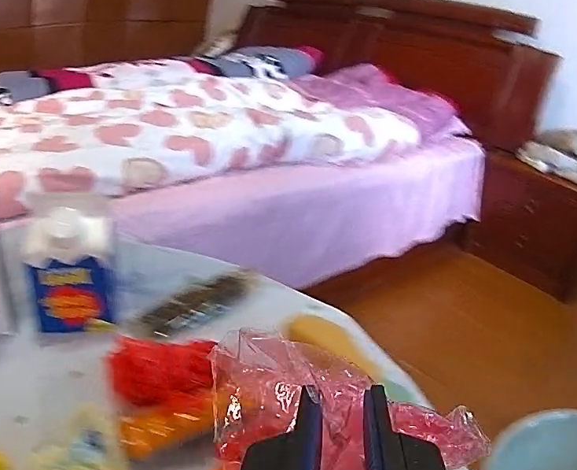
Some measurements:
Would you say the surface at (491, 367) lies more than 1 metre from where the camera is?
Yes
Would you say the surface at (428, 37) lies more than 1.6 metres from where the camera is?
Yes
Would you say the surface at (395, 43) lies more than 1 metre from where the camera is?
Yes
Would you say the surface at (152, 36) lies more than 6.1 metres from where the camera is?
No
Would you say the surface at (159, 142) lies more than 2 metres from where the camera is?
No
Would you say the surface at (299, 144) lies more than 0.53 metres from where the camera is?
Yes
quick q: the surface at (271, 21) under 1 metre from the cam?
No
